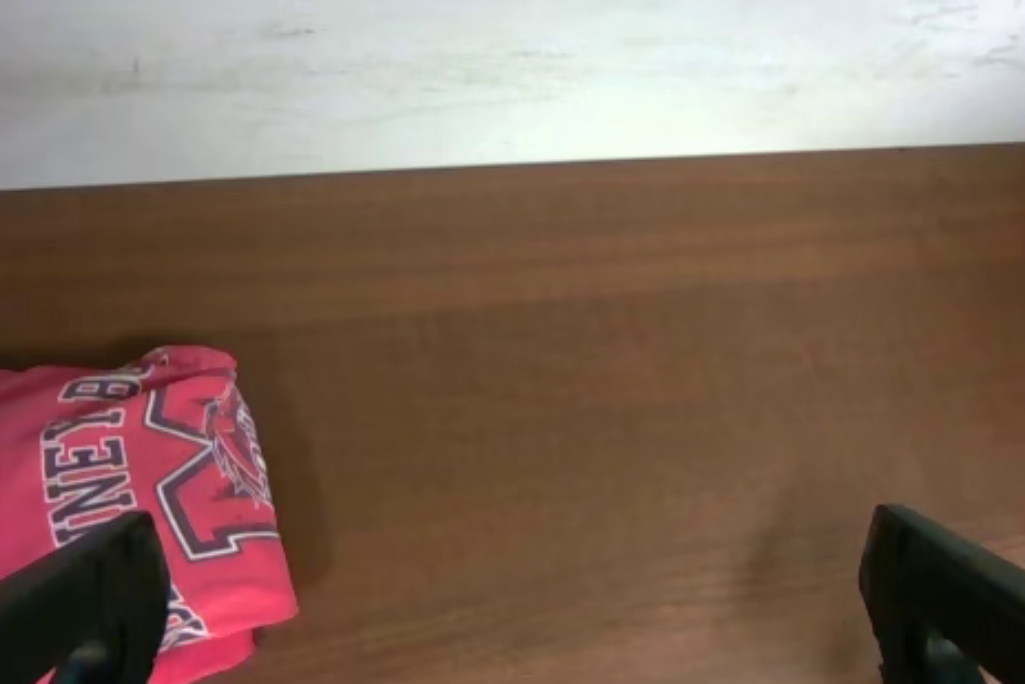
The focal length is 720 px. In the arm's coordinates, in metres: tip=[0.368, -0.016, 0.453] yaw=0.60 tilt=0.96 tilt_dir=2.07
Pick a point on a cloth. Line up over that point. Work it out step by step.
Cloth: at (47, 448)
Where the gripper would land: (414, 656)
Offset right in the image ~ -0.233 m
Offset up in the image ~ 0.105 m
Image right, in the arm's axes = (cos(yaw), sin(yaw)) = (cos(0.60), sin(0.60)) = (0.825, 0.565)
Image up, in the arm's axes = (-sin(yaw), cos(yaw)) = (-0.565, 0.825)
Move = offset right * image right + offset up * image up = -0.233 * (0.825, 0.565) + 0.105 * (-0.565, 0.825) = (-0.252, -0.045) m
Goal = tip + move = (0.368, -0.016) + (-0.252, -0.045) = (0.116, -0.061) m
Length of the move = sqrt((-0.252)**2 + (-0.045)**2) = 0.256 m
Already lined up (within 0.02 m)? 0.256 >= 0.02, so no
